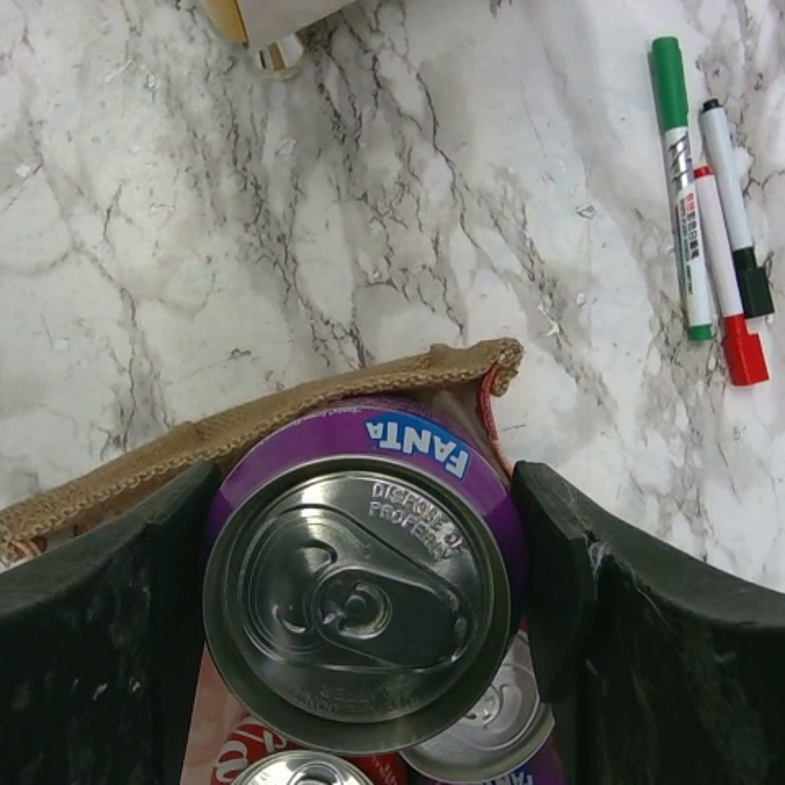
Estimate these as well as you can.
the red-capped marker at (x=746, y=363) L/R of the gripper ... right
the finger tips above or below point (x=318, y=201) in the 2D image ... below
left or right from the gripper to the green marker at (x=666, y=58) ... right
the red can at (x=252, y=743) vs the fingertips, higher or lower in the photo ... lower
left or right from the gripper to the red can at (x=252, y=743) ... left
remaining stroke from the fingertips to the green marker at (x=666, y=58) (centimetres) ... 22.5
